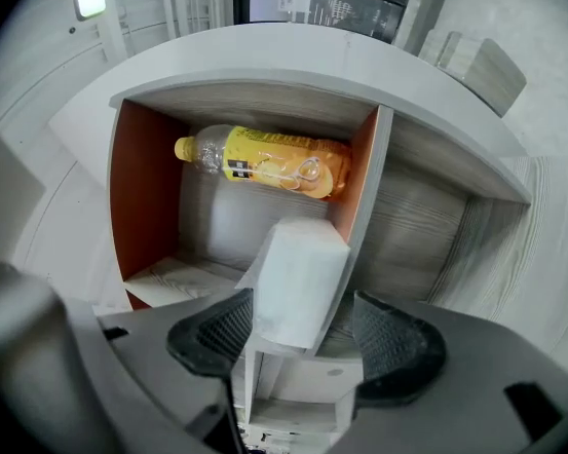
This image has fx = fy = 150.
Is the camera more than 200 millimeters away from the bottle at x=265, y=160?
no
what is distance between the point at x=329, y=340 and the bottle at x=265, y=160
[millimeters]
roughly 220 millimeters
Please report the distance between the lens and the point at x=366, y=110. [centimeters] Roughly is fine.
roughly 9 centimeters
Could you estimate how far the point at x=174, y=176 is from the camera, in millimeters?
roughly 239 millimeters
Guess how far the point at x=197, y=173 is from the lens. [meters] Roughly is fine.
roughly 0.25 meters
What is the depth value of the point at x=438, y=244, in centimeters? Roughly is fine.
roughly 21 centimeters
